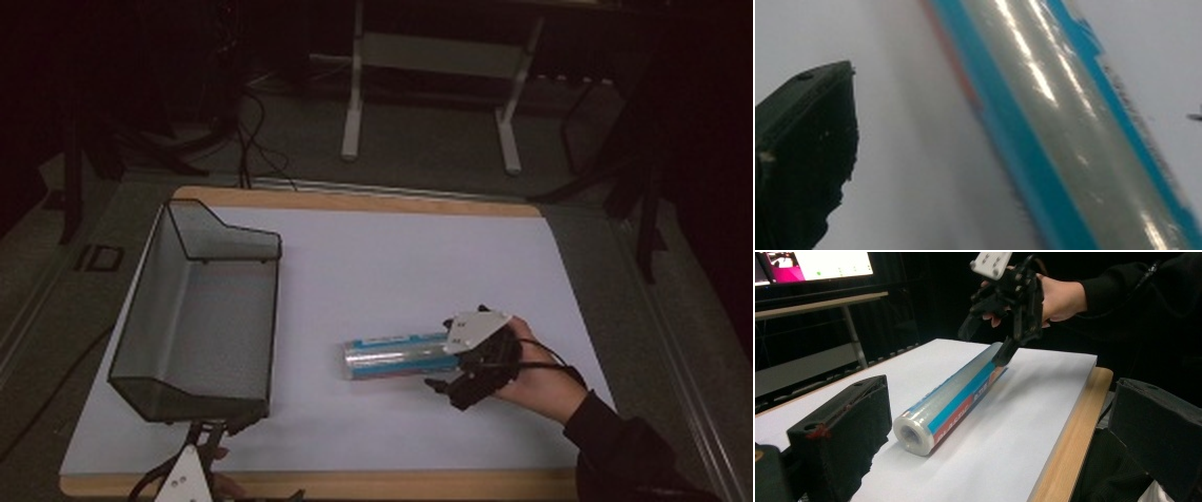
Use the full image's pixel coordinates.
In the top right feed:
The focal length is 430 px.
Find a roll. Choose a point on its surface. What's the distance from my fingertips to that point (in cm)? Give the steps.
Where the fingertips would meet: pixel (1024, 89), depth: about 11.2 cm
Roll: pixel (1037, 73), depth: about 15.1 cm
Ahead = object depth - fingertip depth = 15.1 - 11.2 = 3.9 cm
Right of the fingertips: about 0.8 cm
Down from the fingertips: about -0.3 cm
Total distance = sqrt(ahead^2 + right^2 + down^2) = sqrt(3.9^2 + 0.8^2 + (-0.3)^2) = 4.0 cm
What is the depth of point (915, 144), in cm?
18.8
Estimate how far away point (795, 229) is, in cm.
6.2
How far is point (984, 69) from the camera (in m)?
0.158
